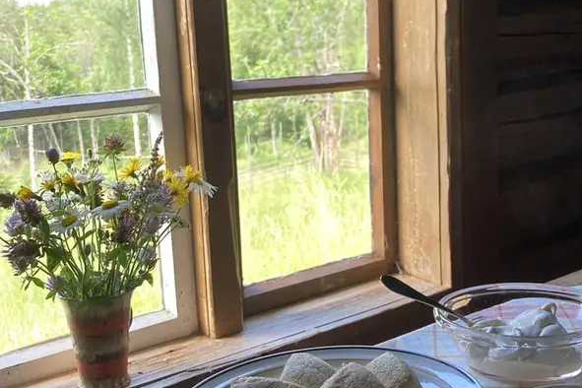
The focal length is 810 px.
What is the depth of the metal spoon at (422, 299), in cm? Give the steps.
Edge pixels: (380, 278), (471, 324)
True size parallel to the image plane ≈ 12.5 cm
Size in pixels = sqrt((471 - 380)^2 + (324 - 278)^2) = 102 px
Depth = focal length * true size / size in pixels = 810 * 12.5 / 102 = 99.3 cm
